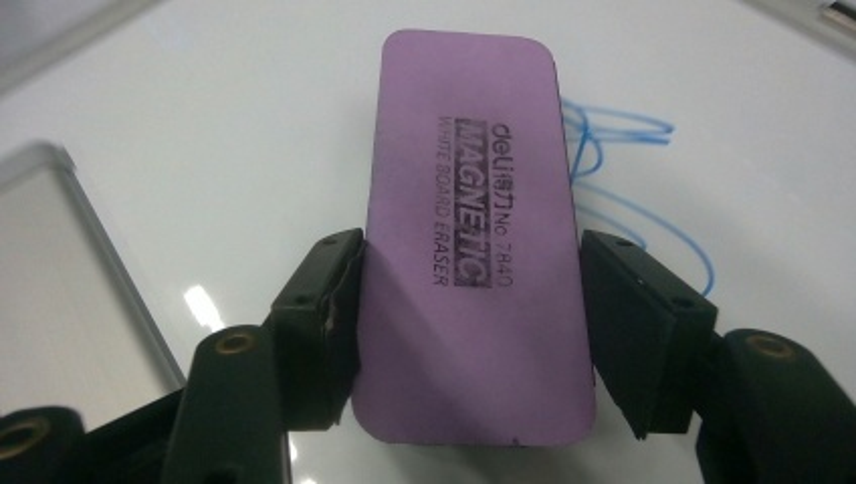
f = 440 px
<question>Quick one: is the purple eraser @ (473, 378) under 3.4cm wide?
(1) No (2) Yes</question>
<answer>1</answer>
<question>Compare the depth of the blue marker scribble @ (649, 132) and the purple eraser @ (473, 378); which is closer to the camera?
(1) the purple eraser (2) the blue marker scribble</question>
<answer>1</answer>
